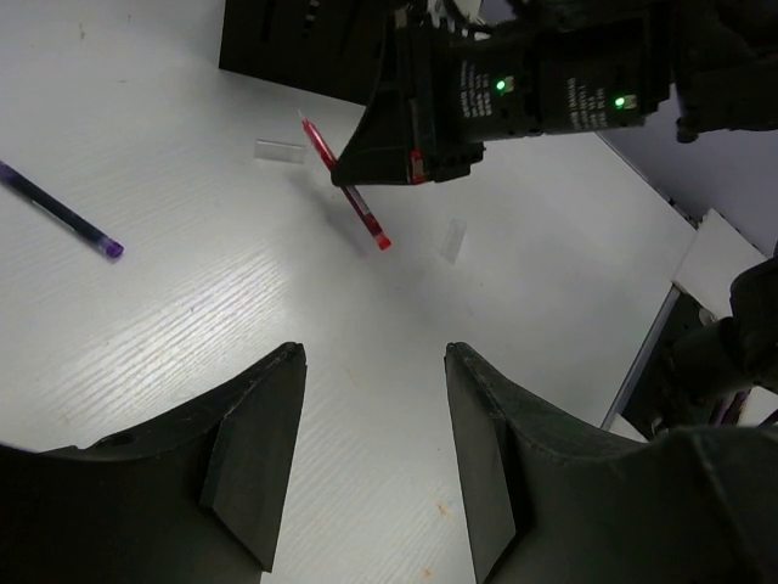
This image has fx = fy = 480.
Prompt: Figure out the distance from the fingertips to the dark blue pen at <12, 179>. Reply in plain English.
Response: Straight-line range from the fingertips to the dark blue pen at <12, 179>: 10.9 in.

Prompt: From the fingertips, how far forward (along the gripper axis) is the red pen at <311, 133>? Use a full sentence.
Response: In the gripper's forward direction, the gap from the tips to the red pen at <311, 133> measures 10.1 in.

Prompt: Tell me the sideways offset of the red pen at <311, 133> relative to the end effector. Use a full sentence.
Response: The left/right displacement of the red pen at <311, 133> relative to the tool tip is 2.3 in left.

